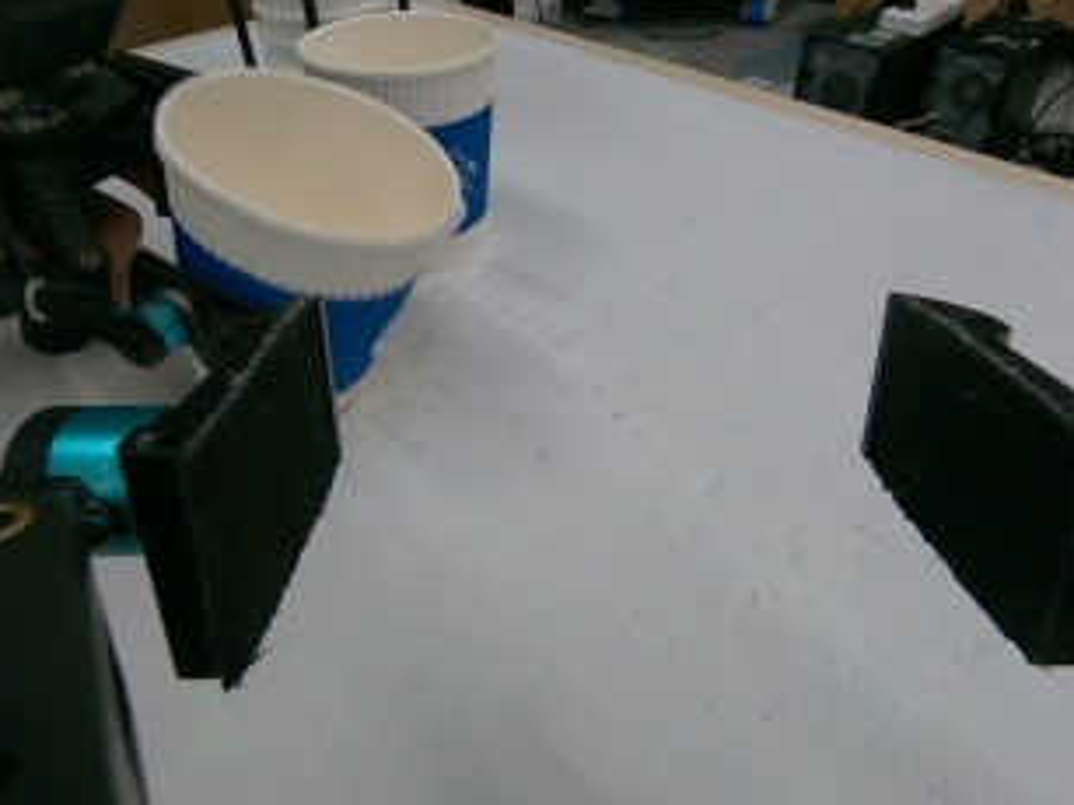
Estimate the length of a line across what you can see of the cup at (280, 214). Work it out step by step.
True span ≈ 7.2 cm
Opposite edges: (221, 289), (372, 100)
Apparent span = √((372 - 221)² + (289 - 100)²) = 242 px
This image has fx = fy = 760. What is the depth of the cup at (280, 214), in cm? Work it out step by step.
Distance = focal length · true span / apparent span = 760 · 7.2 / 242 = 22.6 cm
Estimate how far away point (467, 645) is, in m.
0.20
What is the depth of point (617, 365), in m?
0.29
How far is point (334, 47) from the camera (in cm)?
31.3
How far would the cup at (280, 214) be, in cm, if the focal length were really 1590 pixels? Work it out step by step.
Distance = focal length · true span / apparent span = 1590 · 7.2 / 242 = 47.3 cm
